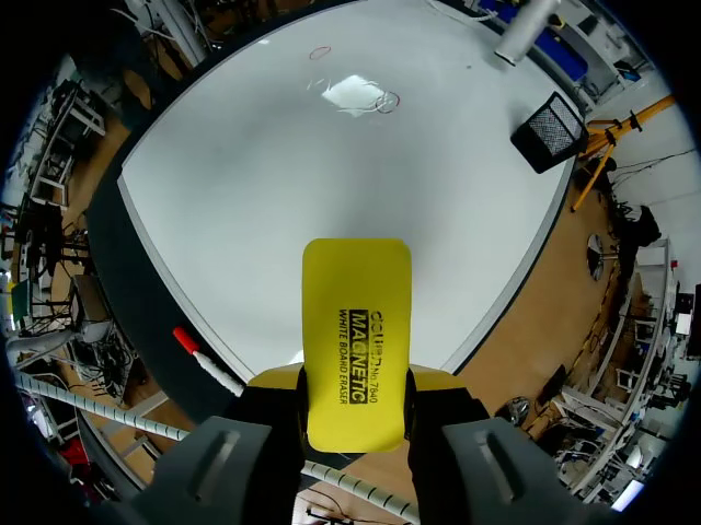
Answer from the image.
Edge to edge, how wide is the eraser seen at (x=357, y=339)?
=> about 4.6 cm
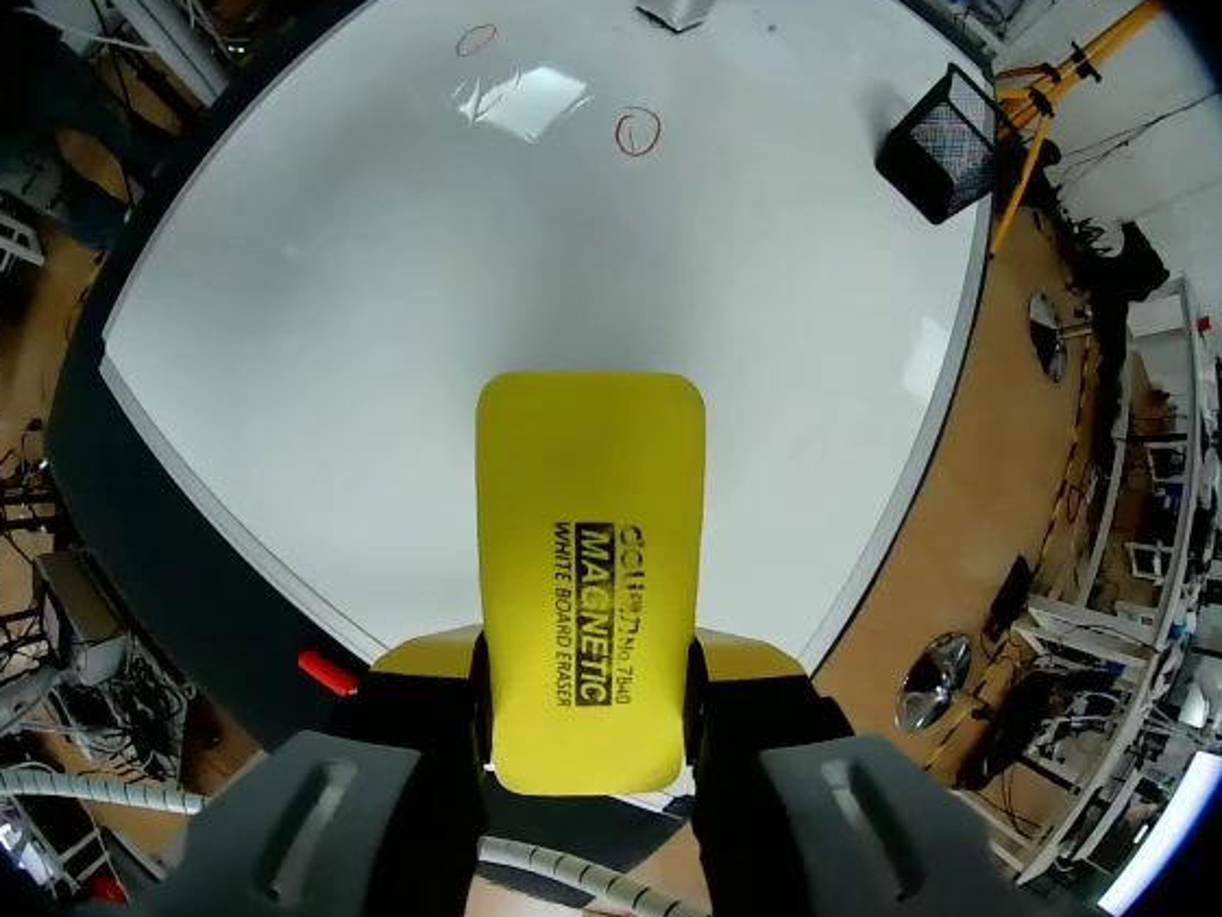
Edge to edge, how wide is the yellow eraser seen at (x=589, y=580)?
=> about 4.6 cm
